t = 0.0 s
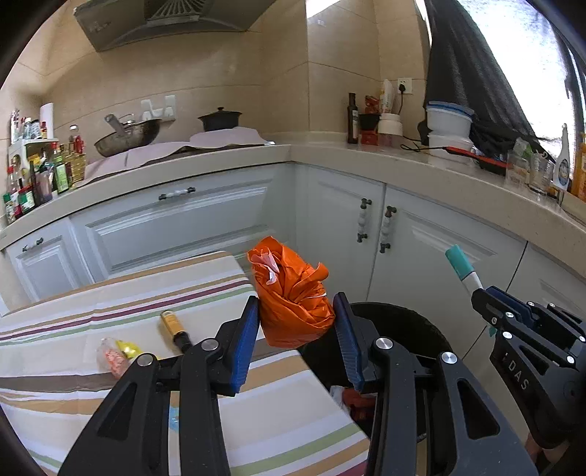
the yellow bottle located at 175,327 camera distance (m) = 0.23
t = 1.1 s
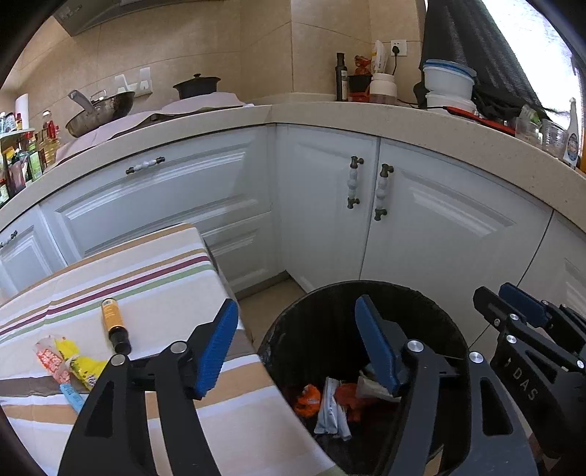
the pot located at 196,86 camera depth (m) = 0.63
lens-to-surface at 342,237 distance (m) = 0.58
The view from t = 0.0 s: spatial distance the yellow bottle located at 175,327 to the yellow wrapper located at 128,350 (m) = 0.07
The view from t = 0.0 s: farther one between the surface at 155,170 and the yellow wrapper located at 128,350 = surface at 155,170
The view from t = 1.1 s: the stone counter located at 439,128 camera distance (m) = 0.25
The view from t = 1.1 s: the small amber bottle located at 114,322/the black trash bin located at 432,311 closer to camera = small amber bottle
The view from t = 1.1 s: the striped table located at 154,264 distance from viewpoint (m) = 0.26
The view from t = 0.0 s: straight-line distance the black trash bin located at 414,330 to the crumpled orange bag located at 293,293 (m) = 0.36
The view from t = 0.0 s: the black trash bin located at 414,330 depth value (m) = 0.36
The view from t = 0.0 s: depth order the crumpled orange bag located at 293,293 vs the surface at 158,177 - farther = surface at 158,177
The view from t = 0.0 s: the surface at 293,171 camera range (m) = 0.79
